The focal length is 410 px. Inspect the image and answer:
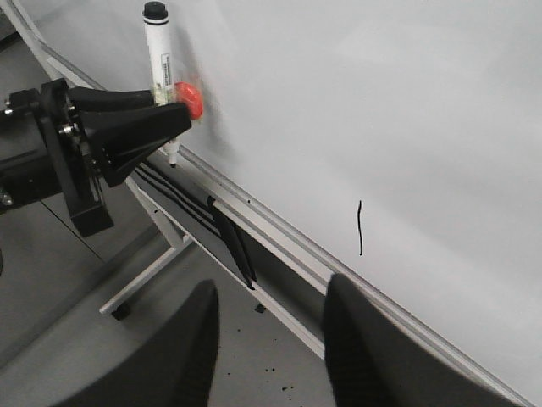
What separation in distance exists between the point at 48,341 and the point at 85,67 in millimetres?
1103

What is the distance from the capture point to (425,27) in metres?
0.15

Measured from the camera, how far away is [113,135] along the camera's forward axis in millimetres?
265

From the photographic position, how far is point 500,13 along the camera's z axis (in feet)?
0.43

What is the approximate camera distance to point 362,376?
86 millimetres

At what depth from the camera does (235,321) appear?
4.138 feet

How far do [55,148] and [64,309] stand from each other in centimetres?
128.8

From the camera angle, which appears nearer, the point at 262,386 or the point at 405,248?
the point at 405,248

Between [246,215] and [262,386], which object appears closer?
[246,215]

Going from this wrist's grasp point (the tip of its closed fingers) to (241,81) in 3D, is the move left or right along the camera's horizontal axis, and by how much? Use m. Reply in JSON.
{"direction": "left", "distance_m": 0.022}

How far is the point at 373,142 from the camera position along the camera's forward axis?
0.706 ft

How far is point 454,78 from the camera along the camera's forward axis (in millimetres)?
158

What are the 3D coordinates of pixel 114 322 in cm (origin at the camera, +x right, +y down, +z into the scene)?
(-51.0, 40.8, 133.4)

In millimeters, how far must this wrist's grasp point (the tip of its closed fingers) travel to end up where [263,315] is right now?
1189

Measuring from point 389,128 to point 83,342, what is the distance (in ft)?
4.53

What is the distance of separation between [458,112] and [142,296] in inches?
53.47

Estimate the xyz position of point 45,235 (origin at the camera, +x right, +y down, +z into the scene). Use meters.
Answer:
(-0.618, 0.109, 1.127)

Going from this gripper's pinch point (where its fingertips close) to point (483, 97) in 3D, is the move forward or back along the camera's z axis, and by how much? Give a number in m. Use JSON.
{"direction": "forward", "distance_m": 0.037}

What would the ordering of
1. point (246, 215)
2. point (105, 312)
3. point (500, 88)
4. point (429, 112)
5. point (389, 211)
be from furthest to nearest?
point (105, 312) → point (246, 215) → point (389, 211) → point (429, 112) → point (500, 88)

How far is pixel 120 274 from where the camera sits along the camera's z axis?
4.666 feet

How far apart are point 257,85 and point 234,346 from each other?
1088 mm

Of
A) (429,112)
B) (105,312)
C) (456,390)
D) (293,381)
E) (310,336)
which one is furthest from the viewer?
(105,312)

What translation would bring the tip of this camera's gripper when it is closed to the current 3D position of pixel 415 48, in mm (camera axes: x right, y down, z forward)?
(54, -88, 44)

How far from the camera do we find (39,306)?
1.26 m

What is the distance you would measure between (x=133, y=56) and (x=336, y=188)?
24.3 centimetres

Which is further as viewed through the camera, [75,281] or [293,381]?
[75,281]

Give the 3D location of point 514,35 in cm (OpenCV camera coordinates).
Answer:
(7.6, -5.0, 13.2)
